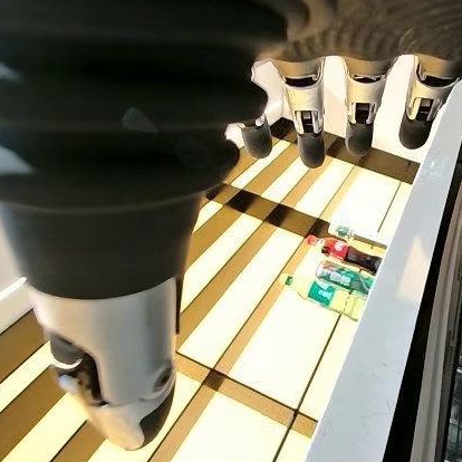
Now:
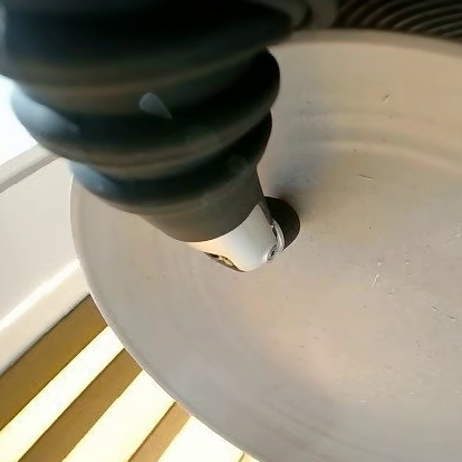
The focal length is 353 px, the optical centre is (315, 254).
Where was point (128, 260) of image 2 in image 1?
out of view
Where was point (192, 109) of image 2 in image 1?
on the gripper
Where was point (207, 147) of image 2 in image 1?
on the gripper
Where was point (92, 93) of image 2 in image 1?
on the gripper
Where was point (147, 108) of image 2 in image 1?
on the gripper
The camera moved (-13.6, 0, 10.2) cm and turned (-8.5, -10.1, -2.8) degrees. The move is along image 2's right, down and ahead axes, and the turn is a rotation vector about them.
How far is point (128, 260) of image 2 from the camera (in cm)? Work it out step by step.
Match in image 1: out of view, so can't triangulate
Depth ≈ 15.8 cm
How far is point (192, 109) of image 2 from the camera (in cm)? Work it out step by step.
Match in image 1: it moves with the camera, so can't triangulate
Depth ≈ 6.9 cm
